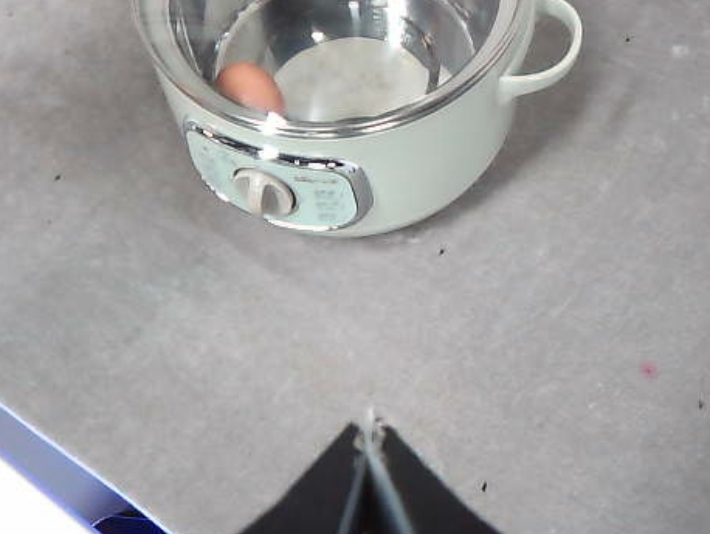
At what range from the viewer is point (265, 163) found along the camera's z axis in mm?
404

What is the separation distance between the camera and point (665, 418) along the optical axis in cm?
43.5

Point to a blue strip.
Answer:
(6, 438)

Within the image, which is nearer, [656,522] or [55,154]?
[656,522]

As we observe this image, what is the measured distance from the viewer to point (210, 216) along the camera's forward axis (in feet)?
1.716

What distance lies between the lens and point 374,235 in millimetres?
506

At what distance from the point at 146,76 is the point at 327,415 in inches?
12.52

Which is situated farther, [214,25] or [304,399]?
[214,25]

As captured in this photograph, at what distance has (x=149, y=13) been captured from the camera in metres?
0.437

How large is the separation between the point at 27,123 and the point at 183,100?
0.223 meters

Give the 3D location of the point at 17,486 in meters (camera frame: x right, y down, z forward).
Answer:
(-0.216, 0.141, 0.450)

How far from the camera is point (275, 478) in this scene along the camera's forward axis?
43.9cm

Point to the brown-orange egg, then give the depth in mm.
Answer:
(250, 86), 464 mm

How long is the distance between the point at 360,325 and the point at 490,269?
0.328ft

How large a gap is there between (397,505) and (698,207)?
473mm

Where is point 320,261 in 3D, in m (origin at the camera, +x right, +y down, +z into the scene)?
(-0.025, -0.004, 0.501)

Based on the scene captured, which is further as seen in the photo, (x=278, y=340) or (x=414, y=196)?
(x=278, y=340)

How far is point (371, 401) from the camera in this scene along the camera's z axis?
455 mm

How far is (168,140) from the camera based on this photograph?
1.817ft
